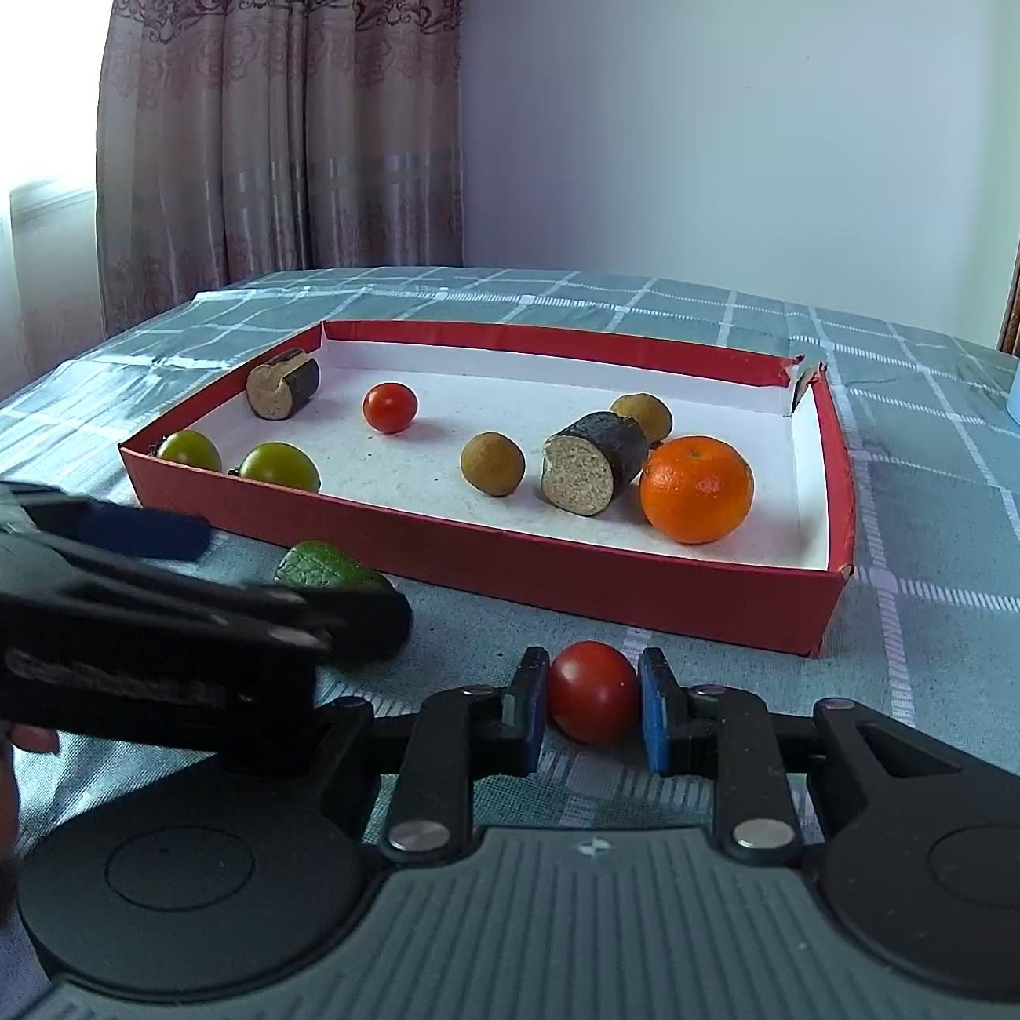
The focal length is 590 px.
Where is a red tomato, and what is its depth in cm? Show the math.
Position in the image: (591, 688)
Edge pixels: (593, 641), (593, 743)
Size in the image = 743 − 641 = 102 px
Real size ≈ 2.4 cm
Depth = focal length × real size ÷ size in the image = 590 × 2.4 ÷ 102 = 13.9 cm
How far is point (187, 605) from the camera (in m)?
0.078
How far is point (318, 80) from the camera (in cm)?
78.8
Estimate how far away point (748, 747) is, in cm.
7.8
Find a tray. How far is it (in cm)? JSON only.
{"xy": [504, 369], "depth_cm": 34.6}
